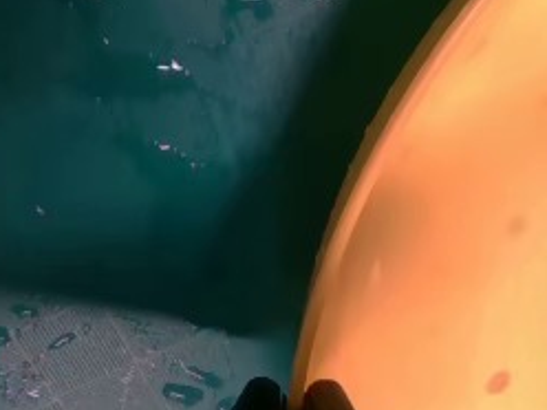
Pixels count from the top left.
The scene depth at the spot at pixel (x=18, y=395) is 10.1 centimetres.
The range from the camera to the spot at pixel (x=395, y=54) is 9.3 centimetres.
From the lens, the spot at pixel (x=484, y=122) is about 9.8 centimetres away.
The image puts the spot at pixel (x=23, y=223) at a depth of 9.1 centimetres.
